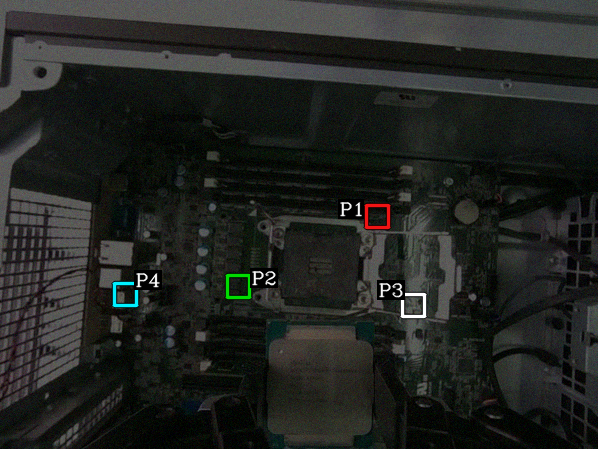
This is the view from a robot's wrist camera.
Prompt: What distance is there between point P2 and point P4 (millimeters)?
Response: My estimate is 85 mm.

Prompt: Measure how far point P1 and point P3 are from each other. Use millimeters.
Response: roughly 77 mm

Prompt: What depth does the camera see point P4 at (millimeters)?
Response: Somewhere near 276 mm.

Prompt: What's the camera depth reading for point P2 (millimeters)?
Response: Close to 290 mm.

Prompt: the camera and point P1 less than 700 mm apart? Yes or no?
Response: Yes

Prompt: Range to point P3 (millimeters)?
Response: 295 mm from the camera.

